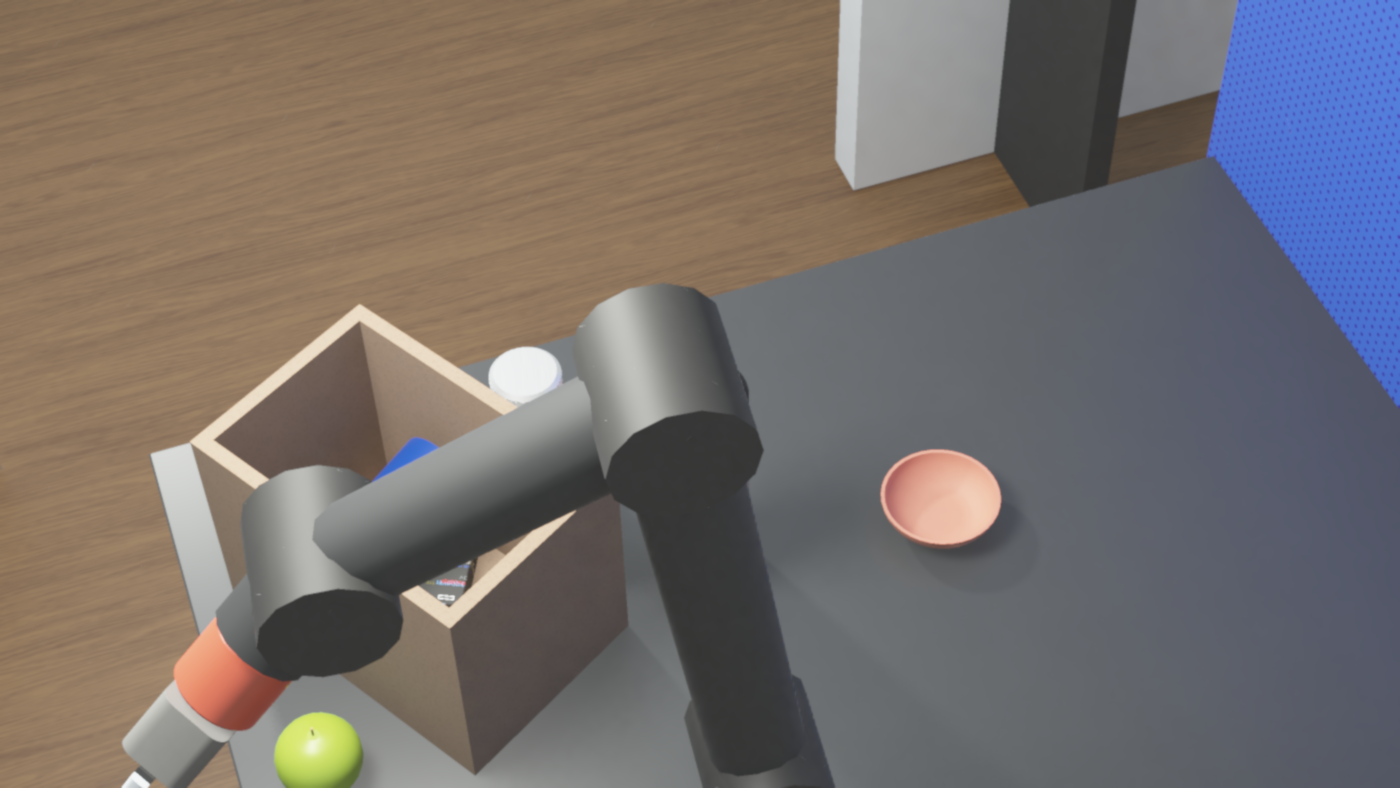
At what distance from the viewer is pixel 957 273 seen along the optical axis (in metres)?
2.383

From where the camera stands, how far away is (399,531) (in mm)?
1530

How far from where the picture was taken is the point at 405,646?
1934 mm

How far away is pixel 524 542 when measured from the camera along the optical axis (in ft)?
6.228

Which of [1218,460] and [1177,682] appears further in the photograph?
[1218,460]

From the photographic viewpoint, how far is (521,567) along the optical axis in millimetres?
1891

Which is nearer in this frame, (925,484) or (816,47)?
(925,484)

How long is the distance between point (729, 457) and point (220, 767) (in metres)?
1.858

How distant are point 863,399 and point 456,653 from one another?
1.871 ft

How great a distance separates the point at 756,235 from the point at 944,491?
157.7 cm

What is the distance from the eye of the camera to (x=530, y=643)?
197.2 cm

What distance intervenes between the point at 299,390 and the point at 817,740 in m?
0.565

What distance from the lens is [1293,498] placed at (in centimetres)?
219.0

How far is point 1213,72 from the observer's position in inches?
153.02

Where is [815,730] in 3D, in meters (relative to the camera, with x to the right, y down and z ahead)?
(0.088, 0.257, 1.806)

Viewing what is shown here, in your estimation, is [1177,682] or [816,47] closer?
[1177,682]

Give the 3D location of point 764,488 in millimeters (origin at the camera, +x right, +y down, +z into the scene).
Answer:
(60, 88, 2209)

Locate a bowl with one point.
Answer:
[940, 498]
